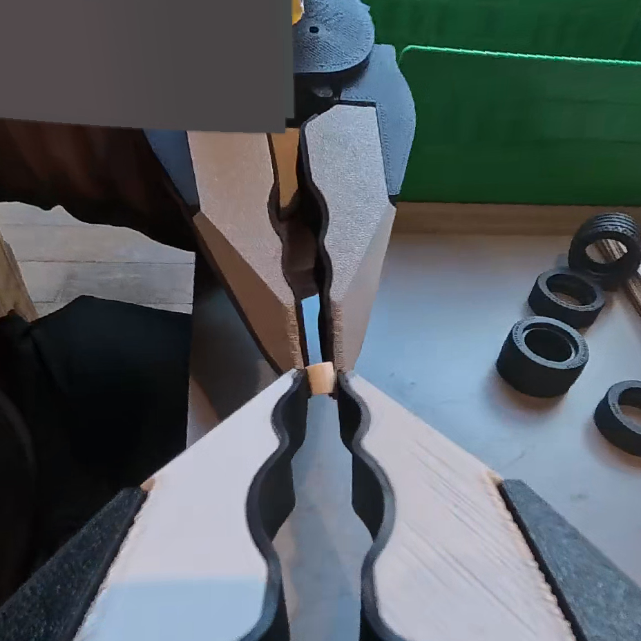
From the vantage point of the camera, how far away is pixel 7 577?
0.875 feet

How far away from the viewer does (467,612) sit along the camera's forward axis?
6.7 centimetres

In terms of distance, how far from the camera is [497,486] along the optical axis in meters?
0.092

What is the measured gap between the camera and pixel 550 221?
0.443 m

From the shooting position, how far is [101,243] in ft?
5.100

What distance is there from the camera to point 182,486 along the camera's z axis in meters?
0.092

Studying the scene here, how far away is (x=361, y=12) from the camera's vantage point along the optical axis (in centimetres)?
22.7

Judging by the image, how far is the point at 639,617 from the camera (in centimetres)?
6.6

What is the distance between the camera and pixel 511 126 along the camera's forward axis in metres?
0.407
